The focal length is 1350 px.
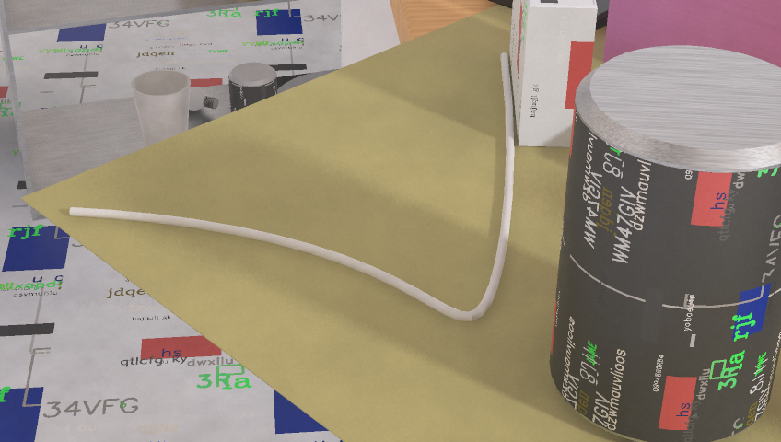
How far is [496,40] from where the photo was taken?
68.5 centimetres

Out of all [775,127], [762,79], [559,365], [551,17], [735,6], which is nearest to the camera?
[775,127]

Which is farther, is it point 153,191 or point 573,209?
point 153,191

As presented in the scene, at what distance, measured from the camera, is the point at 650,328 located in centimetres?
40.6

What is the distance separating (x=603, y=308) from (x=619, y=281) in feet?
0.04

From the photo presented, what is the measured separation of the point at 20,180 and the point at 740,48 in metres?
1.42

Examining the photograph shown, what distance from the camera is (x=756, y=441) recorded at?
0.44 meters

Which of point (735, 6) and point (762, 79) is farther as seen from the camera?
point (735, 6)

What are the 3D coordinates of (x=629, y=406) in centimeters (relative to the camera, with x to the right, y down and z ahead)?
(7.5, 5.8, 42.4)

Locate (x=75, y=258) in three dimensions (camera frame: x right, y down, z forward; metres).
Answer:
(-0.398, 0.047, 1.707)

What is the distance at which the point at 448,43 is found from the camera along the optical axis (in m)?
0.68

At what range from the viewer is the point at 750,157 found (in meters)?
0.37

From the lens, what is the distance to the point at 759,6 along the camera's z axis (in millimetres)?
592

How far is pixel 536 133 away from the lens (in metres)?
0.59

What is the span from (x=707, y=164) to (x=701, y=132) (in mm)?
13

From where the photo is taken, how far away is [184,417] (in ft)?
4.78

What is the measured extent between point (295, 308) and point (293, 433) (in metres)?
0.97

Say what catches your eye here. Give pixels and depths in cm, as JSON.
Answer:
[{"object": "box", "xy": [549, 66], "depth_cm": 57.2}]
